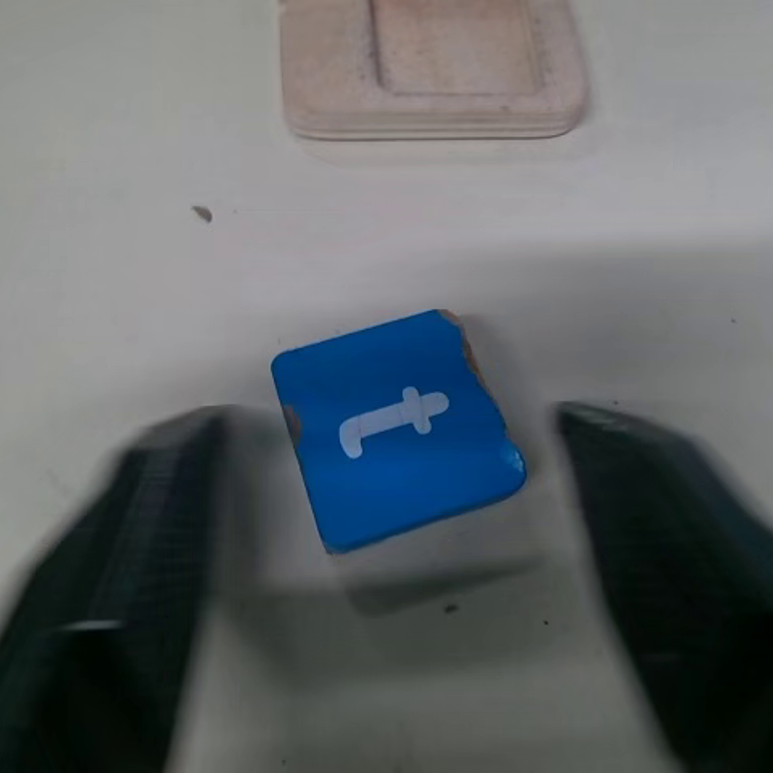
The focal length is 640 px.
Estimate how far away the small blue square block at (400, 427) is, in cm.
9.8
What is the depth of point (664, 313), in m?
0.110
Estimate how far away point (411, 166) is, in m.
0.117
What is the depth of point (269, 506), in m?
0.097
